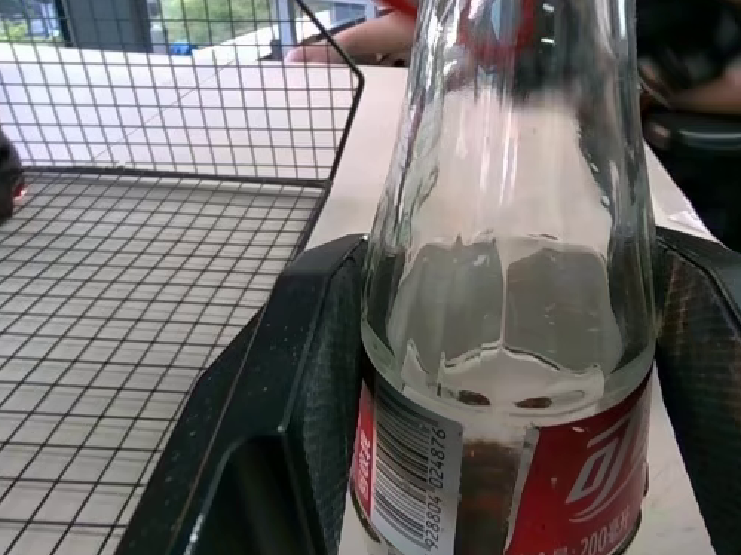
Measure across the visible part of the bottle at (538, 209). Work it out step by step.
Actual size ≈ 3.7 cm
Edge pixels: (382, 200), (650, 216)
Size in the image = √((650 − 382)² + (216 − 200)²) = 268 px
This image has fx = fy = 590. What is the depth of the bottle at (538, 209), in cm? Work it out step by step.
Distance = focal length × actual size ÷ size in the image = 590 × 3.7 ÷ 268 = 8.1 cm
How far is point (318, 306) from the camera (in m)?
0.074
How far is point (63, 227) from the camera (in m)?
0.301
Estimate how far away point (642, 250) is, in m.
0.079
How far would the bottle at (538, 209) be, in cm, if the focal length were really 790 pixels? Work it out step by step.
Distance = focal length × actual size ÷ size in the image = 790 × 3.7 ÷ 268 = 10.9 cm
